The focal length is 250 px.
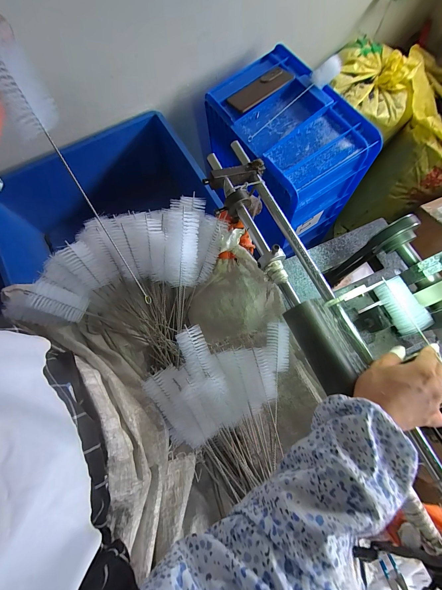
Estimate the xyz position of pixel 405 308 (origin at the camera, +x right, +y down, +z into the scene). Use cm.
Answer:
(24.0, 1.7, 33.2)

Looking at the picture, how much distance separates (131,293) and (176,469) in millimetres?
285

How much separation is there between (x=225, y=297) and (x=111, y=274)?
18.9cm

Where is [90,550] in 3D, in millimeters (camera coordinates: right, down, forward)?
(-90, 177, 177)

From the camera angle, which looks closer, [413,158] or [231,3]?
[231,3]

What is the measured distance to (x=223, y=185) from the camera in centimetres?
39.6

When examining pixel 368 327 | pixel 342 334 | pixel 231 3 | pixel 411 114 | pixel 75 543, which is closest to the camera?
pixel 75 543

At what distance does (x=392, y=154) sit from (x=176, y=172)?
2.505 feet

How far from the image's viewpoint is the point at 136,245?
14.88 inches

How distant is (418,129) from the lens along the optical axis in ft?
2.692

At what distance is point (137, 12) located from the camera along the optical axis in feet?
1.620

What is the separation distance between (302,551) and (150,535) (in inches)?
8.39

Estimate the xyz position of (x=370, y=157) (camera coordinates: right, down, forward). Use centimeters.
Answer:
(37.0, -34.0, 63.2)

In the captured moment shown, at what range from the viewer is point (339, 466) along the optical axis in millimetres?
217

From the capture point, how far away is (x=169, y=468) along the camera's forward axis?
36.4 centimetres

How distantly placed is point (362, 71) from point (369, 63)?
3.9cm

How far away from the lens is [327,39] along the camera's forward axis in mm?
887

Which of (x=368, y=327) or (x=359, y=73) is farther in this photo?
(x=359, y=73)

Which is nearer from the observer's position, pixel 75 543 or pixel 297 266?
pixel 75 543

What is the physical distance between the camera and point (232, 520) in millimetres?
236

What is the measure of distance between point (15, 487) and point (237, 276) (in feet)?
1.191

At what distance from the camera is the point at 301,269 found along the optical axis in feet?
1.568

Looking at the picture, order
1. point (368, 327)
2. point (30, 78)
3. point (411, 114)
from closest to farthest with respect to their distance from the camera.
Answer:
1. point (30, 78)
2. point (368, 327)
3. point (411, 114)
